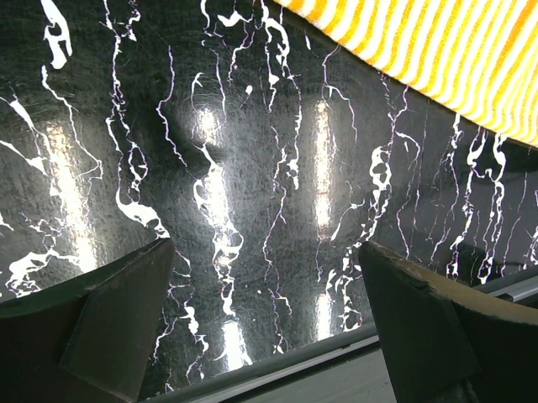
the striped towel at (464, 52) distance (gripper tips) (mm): 283
